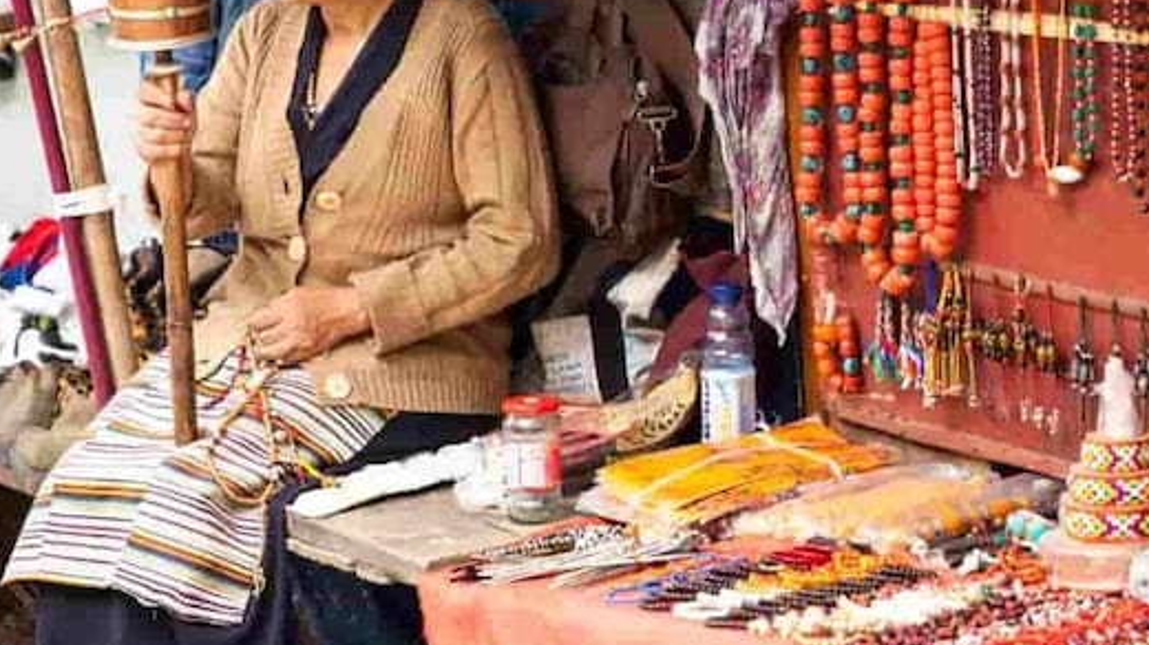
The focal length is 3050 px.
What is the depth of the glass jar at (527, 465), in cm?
487.5
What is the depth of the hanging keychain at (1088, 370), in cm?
458.2
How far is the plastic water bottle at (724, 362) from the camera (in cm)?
515.2
